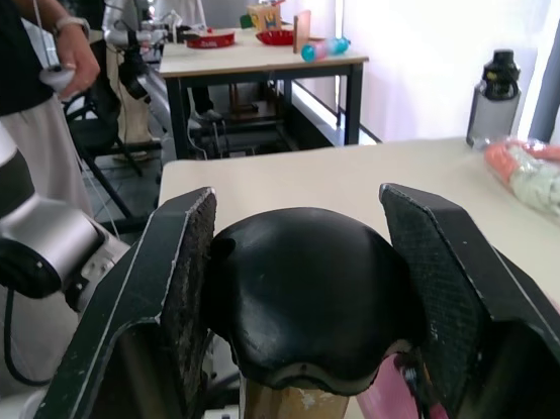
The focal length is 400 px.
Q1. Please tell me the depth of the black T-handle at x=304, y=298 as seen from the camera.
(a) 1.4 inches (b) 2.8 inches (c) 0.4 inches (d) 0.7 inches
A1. (b)

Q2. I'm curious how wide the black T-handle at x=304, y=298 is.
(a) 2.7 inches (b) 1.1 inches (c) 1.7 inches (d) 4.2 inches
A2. (c)

